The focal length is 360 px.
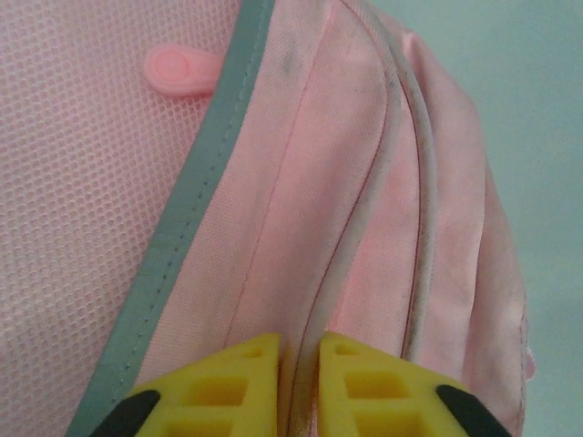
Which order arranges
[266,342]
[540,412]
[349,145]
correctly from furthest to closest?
[540,412]
[349,145]
[266,342]

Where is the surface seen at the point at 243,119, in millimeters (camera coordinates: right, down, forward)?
(-13, -27, 99)

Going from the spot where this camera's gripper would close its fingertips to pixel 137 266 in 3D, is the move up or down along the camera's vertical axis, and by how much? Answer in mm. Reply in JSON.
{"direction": "up", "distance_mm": 22}

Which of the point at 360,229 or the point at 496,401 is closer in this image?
the point at 360,229

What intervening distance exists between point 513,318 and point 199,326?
11.6 centimetres

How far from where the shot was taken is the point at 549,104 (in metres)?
0.263

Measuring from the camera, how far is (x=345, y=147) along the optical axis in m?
0.107

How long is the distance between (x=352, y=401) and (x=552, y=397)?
22.5cm

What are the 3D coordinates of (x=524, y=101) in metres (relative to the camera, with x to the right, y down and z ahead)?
(0.169, -0.085, 0.258)

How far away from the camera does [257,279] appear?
0.096 metres

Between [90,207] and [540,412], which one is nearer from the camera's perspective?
[90,207]

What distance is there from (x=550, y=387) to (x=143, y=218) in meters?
0.251

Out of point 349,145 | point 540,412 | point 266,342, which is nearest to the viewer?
point 266,342

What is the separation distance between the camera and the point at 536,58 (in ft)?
0.885

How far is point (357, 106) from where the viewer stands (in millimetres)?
111

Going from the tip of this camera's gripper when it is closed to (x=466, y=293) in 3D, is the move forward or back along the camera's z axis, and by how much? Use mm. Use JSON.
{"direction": "forward", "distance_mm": 38}

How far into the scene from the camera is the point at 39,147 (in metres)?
0.092

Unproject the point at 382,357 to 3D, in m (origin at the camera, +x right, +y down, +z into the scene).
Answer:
(0.019, 0.029, 0.075)

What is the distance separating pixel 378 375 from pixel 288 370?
0.022 meters

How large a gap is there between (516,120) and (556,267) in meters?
0.105

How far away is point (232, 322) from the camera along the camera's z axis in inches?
3.63

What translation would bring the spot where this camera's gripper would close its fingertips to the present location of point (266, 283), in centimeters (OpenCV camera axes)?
(-0.8, -1.7, 0.2)

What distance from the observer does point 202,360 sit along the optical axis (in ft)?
0.247

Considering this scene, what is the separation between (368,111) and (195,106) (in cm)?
5.2

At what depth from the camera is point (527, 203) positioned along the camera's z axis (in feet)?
0.786

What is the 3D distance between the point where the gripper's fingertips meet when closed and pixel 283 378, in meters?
0.012
